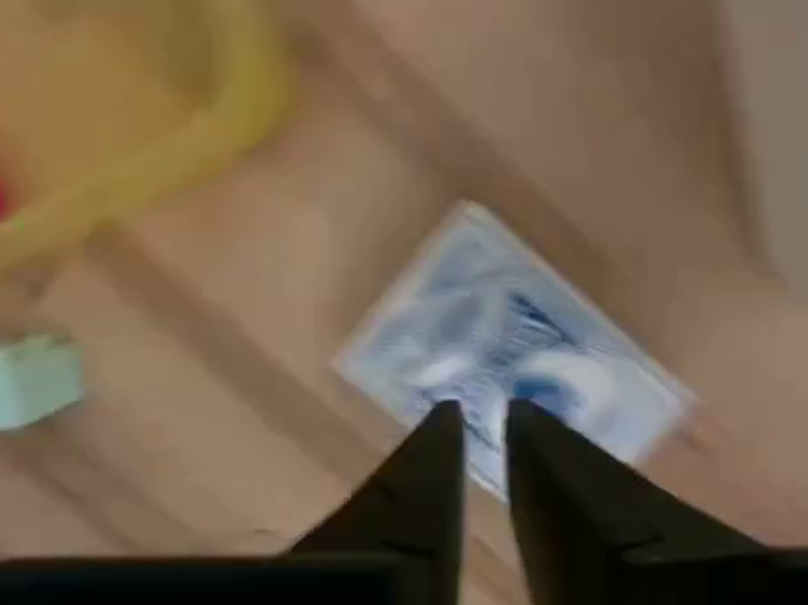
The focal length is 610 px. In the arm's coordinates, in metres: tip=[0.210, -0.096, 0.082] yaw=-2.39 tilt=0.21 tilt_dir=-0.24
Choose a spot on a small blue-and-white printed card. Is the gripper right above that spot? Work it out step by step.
Small blue-and-white printed card: pixel (509, 357)
Spot straight below the gripper: (503, 336)
Error right in the picture ~ 0.002 m
Error up in the picture ~ -0.007 m
Picture right, in the arm's axes = (cos(yaw), sin(yaw)) = (cos(-2.39), sin(-2.39)) = (-0.731, -0.683)
Picture up, in the arm's axes = (-sin(yaw), cos(yaw)) = (0.683, -0.731)
Move = error right * picture right + error up * picture up = 0.002 * (-0.731, -0.683) + (-0.007) * (0.683, -0.731) = (-0.006, 0.004) m
Target = tip + move = (0.210, -0.096) + (-0.006, 0.004) = (0.204, -0.092) m
Distance to move = sqrt((-0.006)**2 + 0.004**2) = 0.007 m
Lined up (within 0.02 m)? 0.007 < 0.02, so yes
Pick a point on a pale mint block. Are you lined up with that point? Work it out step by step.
Pale mint block: pixel (2, 383)
Spot straight below the gripper: (503, 336)
Error right in the picture ~ -0.158 m
Error up in the picture ~ -0.012 m
Picture right, in the arm's axes = (cos(yaw), sin(yaw)) = (cos(-2.39), sin(-2.39)) = (-0.731, -0.683)
Picture up, in the arm's axes = (-sin(yaw), cos(yaw)) = (0.683, -0.731)
Move = error right * picture right + error up * picture up = -0.158 * (-0.731, -0.683) + (-0.012) * (0.683, -0.731) = (0.107, 0.117) m
Target = tip + move = (0.210, -0.096) + (0.107, 0.117) = (0.317, 0.021) m
Distance to move = sqrt(0.107**2 + 0.117**2) = 0.159 m
Lined up (within 0.02 m)? 0.159 >= 0.02, so no
